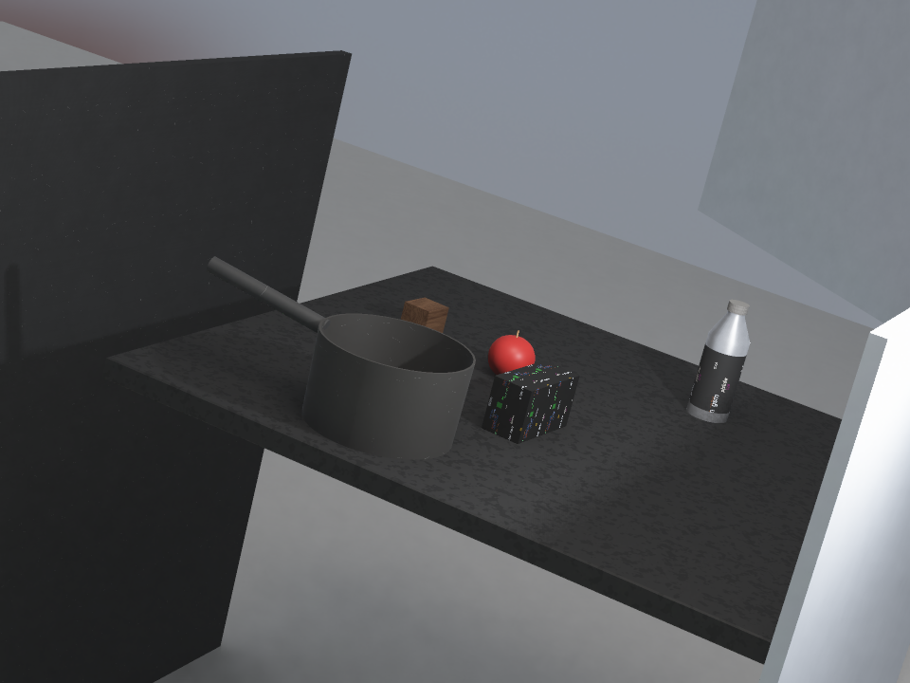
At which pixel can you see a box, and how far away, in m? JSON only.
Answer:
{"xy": [530, 401], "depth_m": 2.460}

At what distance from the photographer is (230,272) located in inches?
95.34

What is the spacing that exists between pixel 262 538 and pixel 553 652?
2.186 feet

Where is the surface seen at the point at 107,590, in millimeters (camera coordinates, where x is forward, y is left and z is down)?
(3114, 565, 404)

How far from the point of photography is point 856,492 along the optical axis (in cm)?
209.4

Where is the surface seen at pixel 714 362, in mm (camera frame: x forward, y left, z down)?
(2733, -370, 30)

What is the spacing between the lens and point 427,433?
2.331m

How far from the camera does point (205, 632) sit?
11.398 ft

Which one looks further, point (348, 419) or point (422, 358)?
point (422, 358)

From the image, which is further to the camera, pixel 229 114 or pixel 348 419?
pixel 229 114

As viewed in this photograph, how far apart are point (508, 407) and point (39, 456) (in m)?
0.760

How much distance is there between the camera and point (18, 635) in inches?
115.08

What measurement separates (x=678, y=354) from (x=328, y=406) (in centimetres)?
388.1

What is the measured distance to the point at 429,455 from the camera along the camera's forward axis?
2350 mm

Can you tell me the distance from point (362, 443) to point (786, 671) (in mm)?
575

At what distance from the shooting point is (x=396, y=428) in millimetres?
2310

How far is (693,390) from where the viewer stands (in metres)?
2.767

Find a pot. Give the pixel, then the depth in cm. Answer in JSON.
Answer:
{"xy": [370, 389], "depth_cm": 229.5}

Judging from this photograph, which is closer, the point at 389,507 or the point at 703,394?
the point at 703,394
